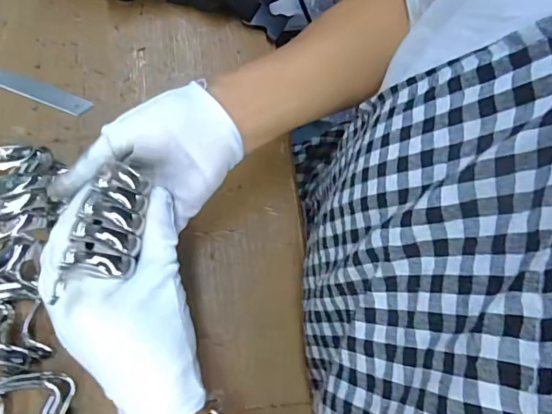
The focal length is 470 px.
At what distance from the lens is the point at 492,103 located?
210 mm

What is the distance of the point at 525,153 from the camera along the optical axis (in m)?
0.194

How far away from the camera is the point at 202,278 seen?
41.0 cm

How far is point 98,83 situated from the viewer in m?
0.431

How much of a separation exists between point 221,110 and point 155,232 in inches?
3.60

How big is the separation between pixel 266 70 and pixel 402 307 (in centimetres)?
18.1

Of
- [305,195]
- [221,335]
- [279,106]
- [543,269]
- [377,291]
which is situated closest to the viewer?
[543,269]

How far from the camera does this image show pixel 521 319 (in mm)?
181

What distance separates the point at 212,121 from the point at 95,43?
220 mm

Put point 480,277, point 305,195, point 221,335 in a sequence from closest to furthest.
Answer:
point 480,277 < point 221,335 < point 305,195

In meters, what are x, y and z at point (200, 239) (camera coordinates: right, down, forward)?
(-0.068, 0.028, 0.417)

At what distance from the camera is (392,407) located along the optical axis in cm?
23.2

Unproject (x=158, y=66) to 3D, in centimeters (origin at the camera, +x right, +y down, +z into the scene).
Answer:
(-11.7, -14.0, 44.4)

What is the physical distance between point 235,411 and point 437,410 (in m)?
0.223

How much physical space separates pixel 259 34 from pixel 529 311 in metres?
0.366

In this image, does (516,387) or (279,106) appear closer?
(516,387)

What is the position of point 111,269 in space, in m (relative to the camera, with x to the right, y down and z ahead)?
(-0.093, 0.034, 0.259)

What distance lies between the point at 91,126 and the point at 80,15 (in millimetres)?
124

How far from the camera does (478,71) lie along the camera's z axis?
21.5 centimetres

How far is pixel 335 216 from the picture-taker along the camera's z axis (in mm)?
308

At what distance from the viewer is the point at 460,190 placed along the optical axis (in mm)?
211

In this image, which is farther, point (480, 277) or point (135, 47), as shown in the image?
point (135, 47)

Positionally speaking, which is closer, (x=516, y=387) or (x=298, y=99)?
(x=516, y=387)
